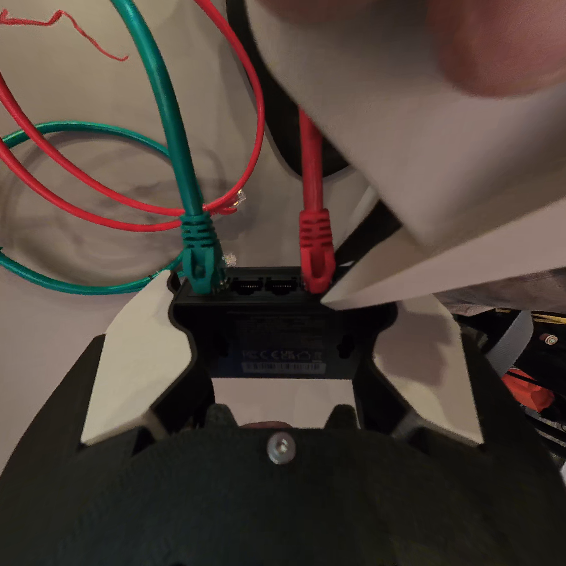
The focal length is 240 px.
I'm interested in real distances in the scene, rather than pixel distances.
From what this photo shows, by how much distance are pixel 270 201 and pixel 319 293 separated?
0.19 metres

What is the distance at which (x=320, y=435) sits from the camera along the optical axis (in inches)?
2.00

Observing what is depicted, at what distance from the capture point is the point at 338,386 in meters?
0.34

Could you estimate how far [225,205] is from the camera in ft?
0.71

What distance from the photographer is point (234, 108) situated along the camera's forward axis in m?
0.22

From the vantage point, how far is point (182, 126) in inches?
2.93

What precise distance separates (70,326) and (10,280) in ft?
0.16

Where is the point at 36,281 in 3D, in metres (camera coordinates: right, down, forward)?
(-0.172, -0.001, 0.166)

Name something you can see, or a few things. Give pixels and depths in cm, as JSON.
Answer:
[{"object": "black switch", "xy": [275, 333], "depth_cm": 9.5}, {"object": "green plug", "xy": [200, 263], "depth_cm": 8.7}, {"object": "red plug", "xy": [317, 254], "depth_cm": 8.0}]

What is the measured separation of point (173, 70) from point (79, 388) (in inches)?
9.78

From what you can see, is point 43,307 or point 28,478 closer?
point 28,478

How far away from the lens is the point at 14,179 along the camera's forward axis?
166mm

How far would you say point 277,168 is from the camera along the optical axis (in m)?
0.25

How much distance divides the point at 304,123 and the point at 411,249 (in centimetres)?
4.6

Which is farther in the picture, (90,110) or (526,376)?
(526,376)

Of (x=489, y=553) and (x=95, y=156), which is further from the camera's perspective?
(x=95, y=156)

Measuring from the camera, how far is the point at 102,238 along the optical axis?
7.60 inches

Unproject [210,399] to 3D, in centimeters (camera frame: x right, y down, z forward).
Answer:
(-3.1, 4.9, 10.1)
